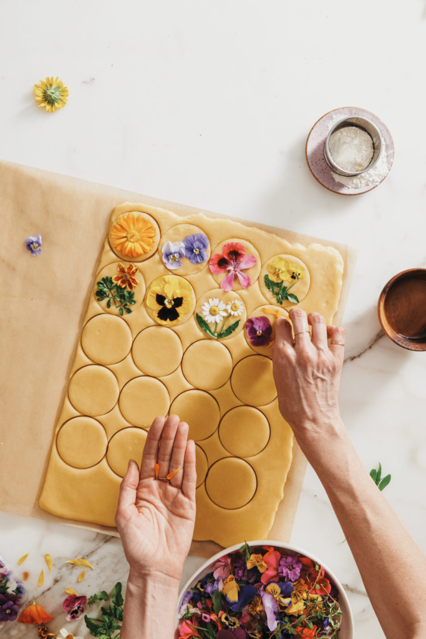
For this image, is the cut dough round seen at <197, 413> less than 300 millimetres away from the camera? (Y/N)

N

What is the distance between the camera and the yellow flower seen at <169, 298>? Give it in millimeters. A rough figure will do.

556

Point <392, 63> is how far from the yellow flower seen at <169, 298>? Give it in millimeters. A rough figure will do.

388

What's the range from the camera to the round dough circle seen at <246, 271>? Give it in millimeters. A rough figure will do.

562

